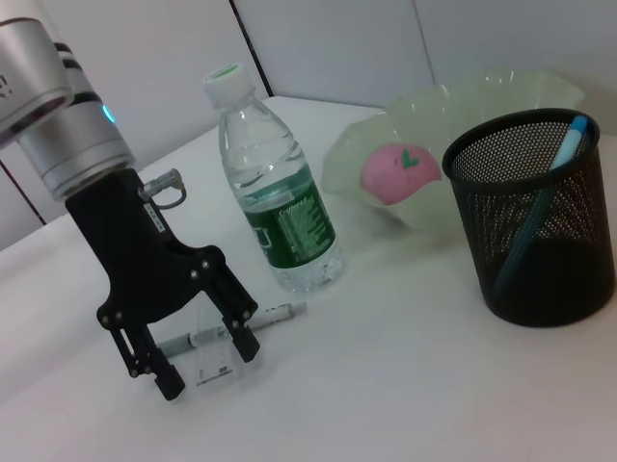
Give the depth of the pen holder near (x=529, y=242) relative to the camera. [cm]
32.3
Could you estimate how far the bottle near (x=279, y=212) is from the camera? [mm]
422
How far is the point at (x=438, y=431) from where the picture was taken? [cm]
31.7
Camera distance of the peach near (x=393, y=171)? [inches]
18.7
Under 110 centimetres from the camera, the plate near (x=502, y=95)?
Yes
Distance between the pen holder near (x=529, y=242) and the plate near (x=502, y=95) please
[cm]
26.1
